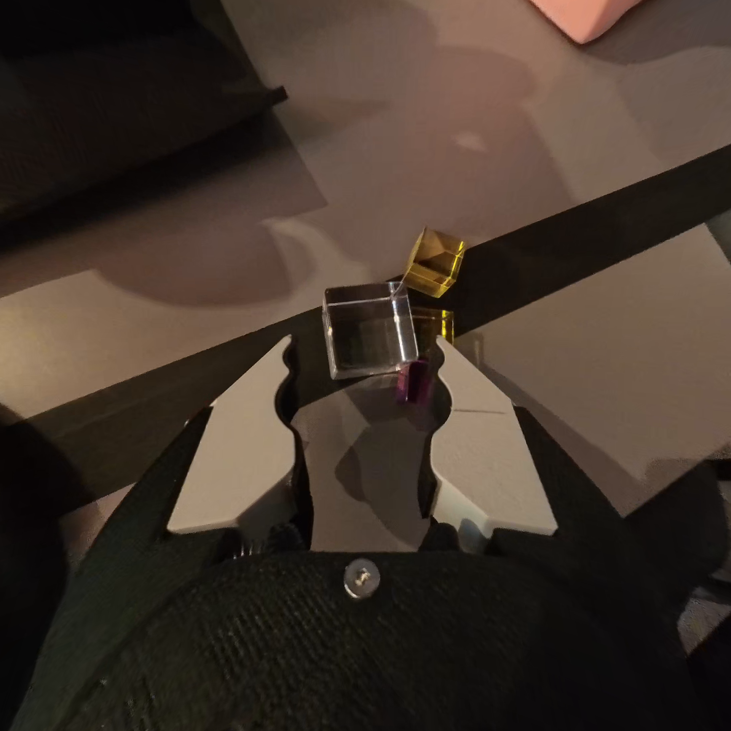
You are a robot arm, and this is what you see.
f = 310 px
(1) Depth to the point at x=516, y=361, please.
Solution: 19.0 cm
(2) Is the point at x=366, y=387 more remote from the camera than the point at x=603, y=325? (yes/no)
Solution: No
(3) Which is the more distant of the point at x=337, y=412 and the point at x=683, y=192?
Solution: The point at x=683, y=192
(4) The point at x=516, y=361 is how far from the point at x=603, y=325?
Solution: 7.1 cm
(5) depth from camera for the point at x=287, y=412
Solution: 10.3 cm
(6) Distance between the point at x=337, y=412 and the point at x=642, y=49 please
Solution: 38.9 cm
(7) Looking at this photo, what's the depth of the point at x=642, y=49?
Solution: 25.5 cm
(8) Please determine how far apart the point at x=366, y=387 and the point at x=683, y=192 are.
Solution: 29.1 cm
